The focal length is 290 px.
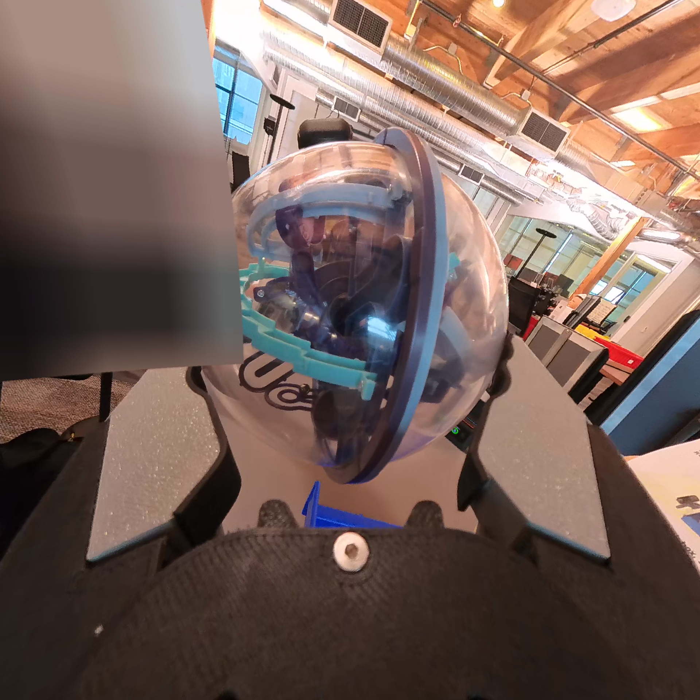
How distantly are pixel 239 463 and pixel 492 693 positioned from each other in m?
0.384

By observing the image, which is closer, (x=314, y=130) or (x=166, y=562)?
(x=166, y=562)

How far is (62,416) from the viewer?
3.599 ft

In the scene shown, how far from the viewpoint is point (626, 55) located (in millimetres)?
3261

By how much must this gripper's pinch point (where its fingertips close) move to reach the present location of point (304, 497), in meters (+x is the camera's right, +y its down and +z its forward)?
(-0.056, 0.199, 0.216)

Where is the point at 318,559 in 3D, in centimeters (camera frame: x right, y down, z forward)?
(-0.5, 3.5, 4.9)

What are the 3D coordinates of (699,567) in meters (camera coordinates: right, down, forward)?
(0.283, 0.176, 0.238)

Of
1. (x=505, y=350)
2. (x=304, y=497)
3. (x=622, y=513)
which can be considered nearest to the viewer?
(x=622, y=513)

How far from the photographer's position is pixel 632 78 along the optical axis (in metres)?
3.362

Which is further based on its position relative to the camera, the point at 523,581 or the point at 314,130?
the point at 314,130

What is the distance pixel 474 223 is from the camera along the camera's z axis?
0.109 metres

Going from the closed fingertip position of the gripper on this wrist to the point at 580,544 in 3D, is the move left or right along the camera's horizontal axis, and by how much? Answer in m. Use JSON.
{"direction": "right", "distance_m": 0.043}

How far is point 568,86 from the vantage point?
4.135m

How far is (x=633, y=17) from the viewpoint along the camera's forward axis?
2816 millimetres

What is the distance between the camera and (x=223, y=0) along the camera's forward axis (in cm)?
435.2

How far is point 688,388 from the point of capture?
1.662ft

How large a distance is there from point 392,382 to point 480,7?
5.488 meters

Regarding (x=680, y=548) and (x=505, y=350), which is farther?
(x=505, y=350)

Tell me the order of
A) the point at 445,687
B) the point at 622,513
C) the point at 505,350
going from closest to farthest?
the point at 445,687
the point at 622,513
the point at 505,350

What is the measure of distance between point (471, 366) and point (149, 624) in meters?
0.103

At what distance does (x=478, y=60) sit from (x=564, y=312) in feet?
13.054

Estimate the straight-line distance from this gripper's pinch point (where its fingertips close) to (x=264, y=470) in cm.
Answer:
30.2

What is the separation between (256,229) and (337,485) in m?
0.374

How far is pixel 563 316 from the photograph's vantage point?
2.770m

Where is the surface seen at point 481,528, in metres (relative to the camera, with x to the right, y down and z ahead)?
(0.032, 0.043, 0.071)

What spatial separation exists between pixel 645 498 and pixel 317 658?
7.2 cm

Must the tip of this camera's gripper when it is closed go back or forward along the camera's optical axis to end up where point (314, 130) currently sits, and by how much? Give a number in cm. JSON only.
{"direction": "forward", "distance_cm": 7.7}
